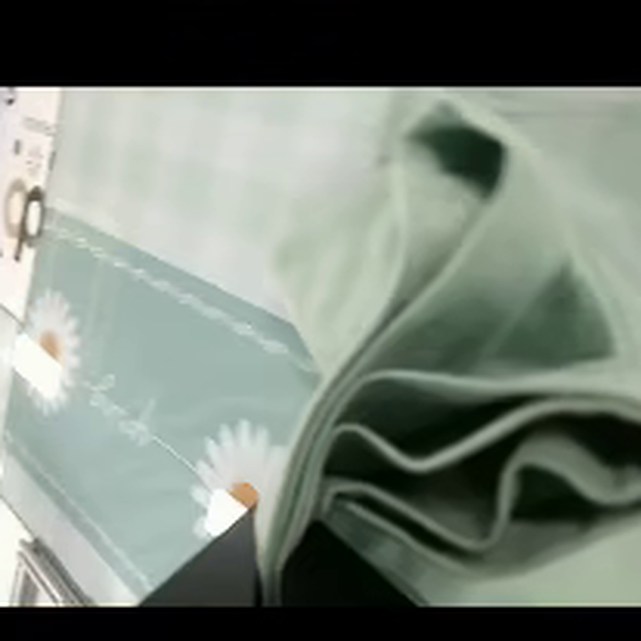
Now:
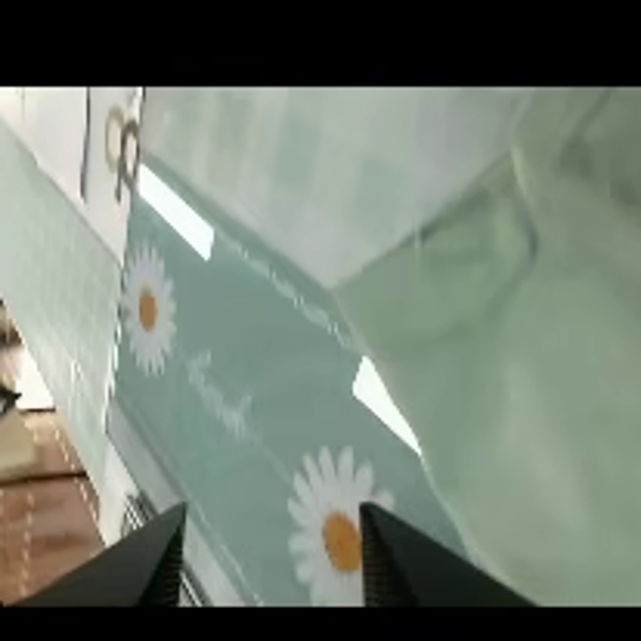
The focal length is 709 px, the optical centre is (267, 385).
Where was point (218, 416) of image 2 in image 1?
[122, 429]
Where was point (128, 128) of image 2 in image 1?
[31, 195]
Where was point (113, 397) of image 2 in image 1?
[6, 451]
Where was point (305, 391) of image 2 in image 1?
[208, 377]
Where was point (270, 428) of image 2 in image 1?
[175, 422]
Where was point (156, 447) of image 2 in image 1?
[53, 483]
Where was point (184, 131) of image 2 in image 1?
[91, 188]
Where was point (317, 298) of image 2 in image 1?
[218, 295]
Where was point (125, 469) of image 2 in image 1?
[15, 518]
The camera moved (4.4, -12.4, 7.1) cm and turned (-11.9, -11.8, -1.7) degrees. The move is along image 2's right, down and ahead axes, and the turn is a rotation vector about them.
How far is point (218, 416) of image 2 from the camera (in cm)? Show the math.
Same point in image 1: (122, 429)
Lens distortion: small
Without the rotation = (122, 429) rotated by (11.9, 11.8, 1.7) degrees = (271, 279)
Shift in y = 279 - 416 = -137 px
Pixels from centre = 279 - 385 = -106 px
Depth = (focal length * move down - pixels from centre * move ahead) / shift = (709 * (-12.4) - (-106) * 7.1) / (-137) = (-8791.6 - (-752.6)) / (-137) = -8039 / (-137) = 58.7 cm
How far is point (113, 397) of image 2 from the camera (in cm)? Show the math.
Same point in image 1: (6, 451)
Lens distortion: small
Without the rotation = (6, 451) rotated by (11.9, 11.8, 1.7) degrees = (162, 298)
Shift in y = 298 - 397 = -99 px
Pixels from centre = 298 - 385 = -87 px
Depth = (focal length * move down - pixels from centre * move ahead) / shift = (709 * (-12.4) - (-87) * 7.1) / (-99) = (-8791.6 - (-617.7)) / (-99) = -8173.9 / (-99) = 82.6 cm
